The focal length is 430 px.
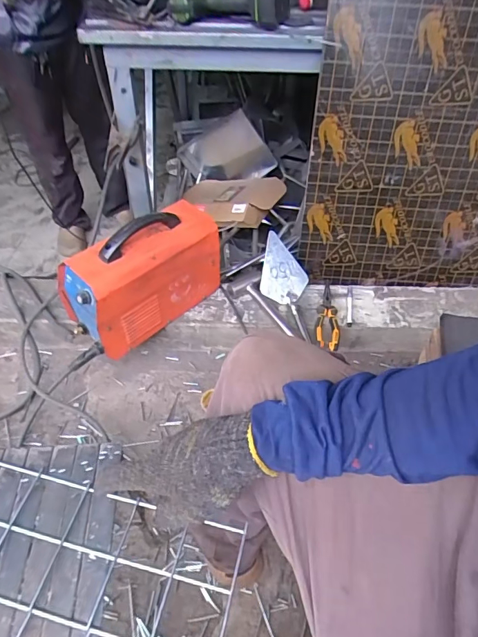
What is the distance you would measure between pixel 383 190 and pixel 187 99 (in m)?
1.249

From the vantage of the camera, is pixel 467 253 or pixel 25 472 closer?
pixel 25 472

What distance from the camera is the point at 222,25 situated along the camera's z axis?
2.858 ft

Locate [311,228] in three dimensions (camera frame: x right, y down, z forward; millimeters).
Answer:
(185, -231, 1092)

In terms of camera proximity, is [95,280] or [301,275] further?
[301,275]

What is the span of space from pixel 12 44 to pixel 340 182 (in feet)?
3.210

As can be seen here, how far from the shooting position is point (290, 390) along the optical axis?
37.2 centimetres

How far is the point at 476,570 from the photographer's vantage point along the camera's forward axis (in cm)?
34.1

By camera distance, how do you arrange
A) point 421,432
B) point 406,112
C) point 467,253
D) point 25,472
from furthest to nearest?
point 467,253 → point 406,112 → point 25,472 → point 421,432

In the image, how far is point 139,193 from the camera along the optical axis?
1221mm

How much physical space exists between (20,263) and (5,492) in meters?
1.434

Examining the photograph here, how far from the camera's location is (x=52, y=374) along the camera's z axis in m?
1.002

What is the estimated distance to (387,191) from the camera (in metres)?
1.037

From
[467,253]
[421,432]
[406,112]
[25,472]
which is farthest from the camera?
[467,253]

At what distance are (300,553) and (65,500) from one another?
241 millimetres

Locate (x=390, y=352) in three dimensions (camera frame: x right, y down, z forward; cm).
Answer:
(37.5, 8.3, 105.4)

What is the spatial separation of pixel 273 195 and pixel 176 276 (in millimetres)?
837

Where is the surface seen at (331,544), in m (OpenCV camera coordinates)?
(0.075, 0.183, 0.345)

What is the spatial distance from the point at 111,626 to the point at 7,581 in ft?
1.288

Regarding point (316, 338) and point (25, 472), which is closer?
point (25, 472)

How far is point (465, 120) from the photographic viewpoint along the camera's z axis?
94.2cm

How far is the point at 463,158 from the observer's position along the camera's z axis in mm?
984

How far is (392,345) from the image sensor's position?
1.040 metres
